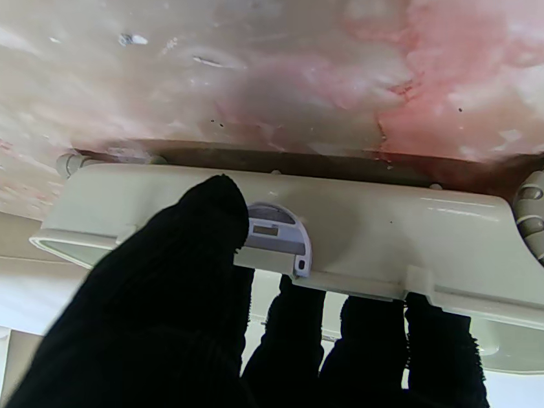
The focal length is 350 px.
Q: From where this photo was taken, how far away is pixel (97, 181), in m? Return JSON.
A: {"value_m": 0.18}
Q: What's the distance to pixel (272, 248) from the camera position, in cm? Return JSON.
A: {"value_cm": 13}
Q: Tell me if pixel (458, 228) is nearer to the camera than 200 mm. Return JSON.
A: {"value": true}
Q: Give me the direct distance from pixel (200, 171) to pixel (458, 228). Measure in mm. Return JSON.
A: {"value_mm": 110}
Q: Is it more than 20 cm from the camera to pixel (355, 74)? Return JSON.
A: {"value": false}
